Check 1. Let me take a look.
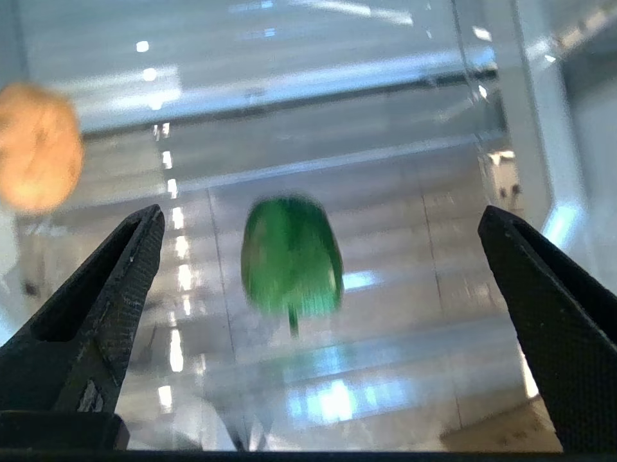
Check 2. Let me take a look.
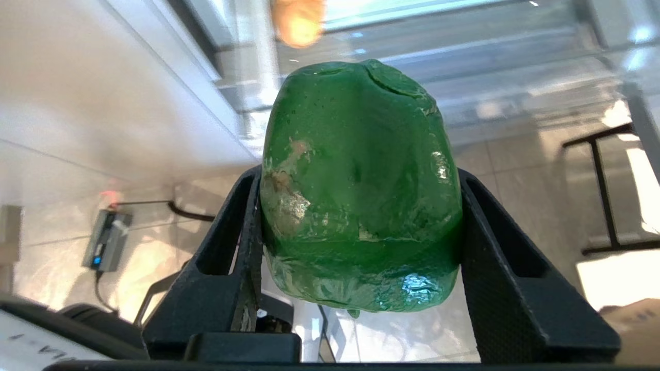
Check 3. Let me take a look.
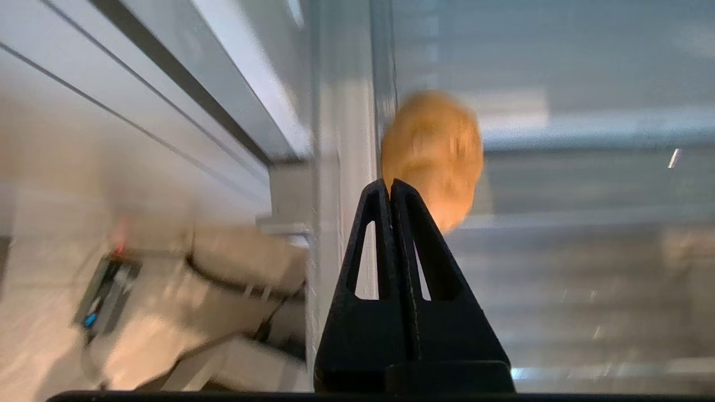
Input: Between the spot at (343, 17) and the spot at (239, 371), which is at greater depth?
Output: the spot at (239, 371)
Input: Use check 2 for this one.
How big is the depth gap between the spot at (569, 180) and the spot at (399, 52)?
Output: 67.4 cm
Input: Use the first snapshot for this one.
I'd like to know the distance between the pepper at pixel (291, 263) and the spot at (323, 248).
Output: 2.3 cm
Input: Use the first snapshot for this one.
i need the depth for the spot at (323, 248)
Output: 26.4 cm
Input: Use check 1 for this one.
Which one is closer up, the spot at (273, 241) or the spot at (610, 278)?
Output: the spot at (273, 241)
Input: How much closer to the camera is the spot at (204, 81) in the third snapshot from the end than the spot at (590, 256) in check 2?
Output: 83.8 cm
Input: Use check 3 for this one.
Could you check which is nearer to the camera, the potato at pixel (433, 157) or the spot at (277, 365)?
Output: the potato at pixel (433, 157)
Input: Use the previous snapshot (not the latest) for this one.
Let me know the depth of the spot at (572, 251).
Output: 121.2 cm
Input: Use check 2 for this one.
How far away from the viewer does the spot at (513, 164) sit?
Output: 124.4 cm
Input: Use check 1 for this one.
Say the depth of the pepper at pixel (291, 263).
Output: 26.0 cm
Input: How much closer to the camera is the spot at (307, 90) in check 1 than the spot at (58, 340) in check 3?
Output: 77.3 cm
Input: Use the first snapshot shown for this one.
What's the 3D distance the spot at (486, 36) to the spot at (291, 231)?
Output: 26.1 cm
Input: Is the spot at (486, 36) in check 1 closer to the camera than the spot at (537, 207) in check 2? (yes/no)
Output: yes
